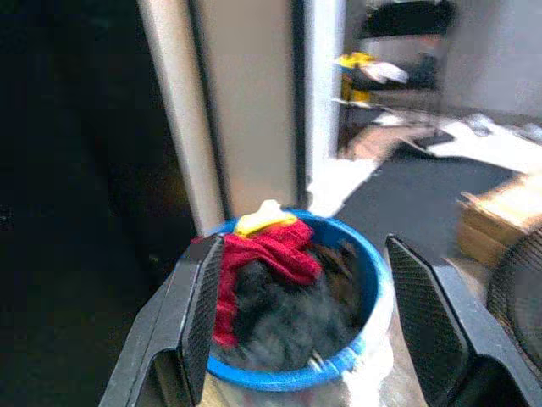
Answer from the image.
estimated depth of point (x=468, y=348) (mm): 67
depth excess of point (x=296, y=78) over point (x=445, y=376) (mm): 1055
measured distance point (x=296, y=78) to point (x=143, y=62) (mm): 778
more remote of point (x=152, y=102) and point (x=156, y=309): point (x=152, y=102)
